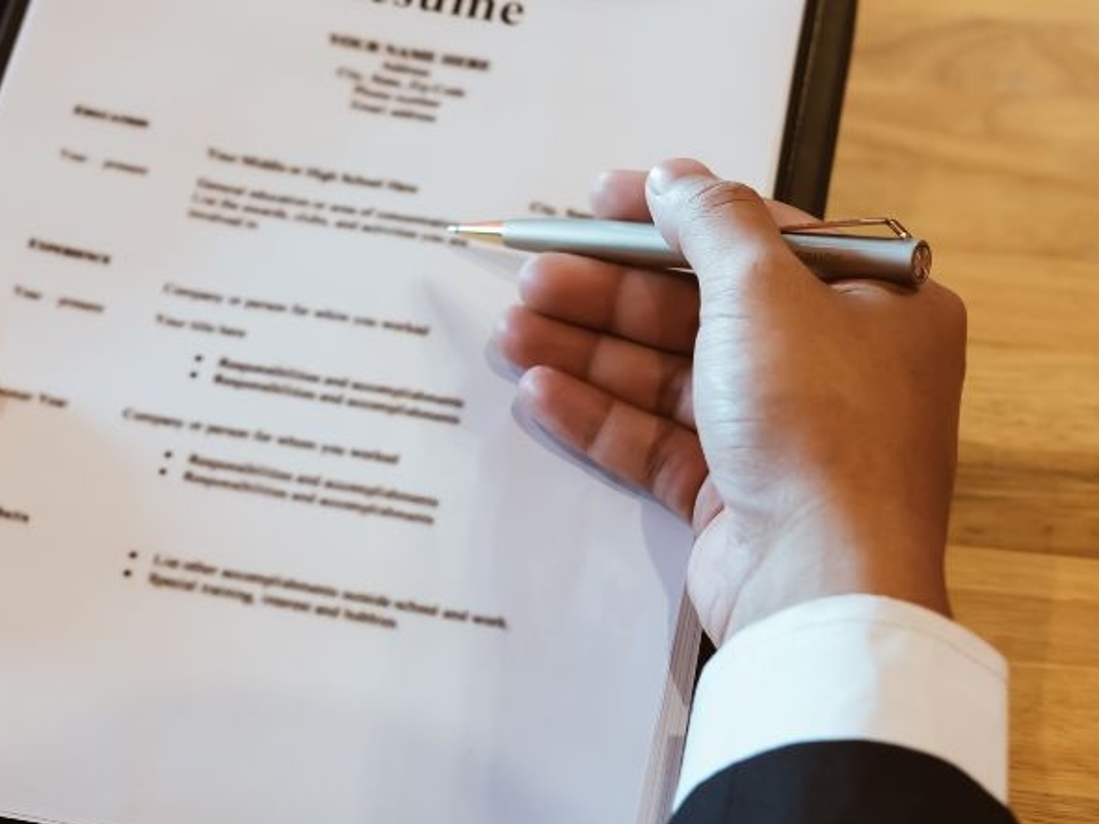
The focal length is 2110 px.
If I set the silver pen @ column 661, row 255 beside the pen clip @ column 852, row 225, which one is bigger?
silver pen

